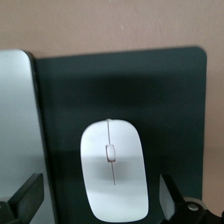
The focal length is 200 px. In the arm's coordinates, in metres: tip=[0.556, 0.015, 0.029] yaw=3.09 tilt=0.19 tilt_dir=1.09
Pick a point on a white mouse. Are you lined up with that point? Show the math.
White mouse: at (113, 170)
Spot straight below the gripper: (105, 162)
Error right in the image ≈ 0.006 m
Error up in the image ≈ -0.009 m
Image right, in the arm's axes = (cos(yaw), sin(yaw)) = (cos(3.09), sin(3.09)) = (-0.999, 0.052)
Image up, in the arm's axes = (-sin(yaw), cos(yaw)) = (-0.052, -0.999)
Move = error right · image right + error up · image up = 0.006 · (-0.999, 0.052) + (-0.009) · (-0.052, -0.999) = (-0.006, 0.009) m
Target = tip + move = (0.556, 0.015) + (-0.006, 0.009) = (0.550, 0.024) m
Distance to move = √((-0.006)² + 0.009²) = 0.011 m
Lined up (within 0.02 m)? 0.011 < 0.02, so yes
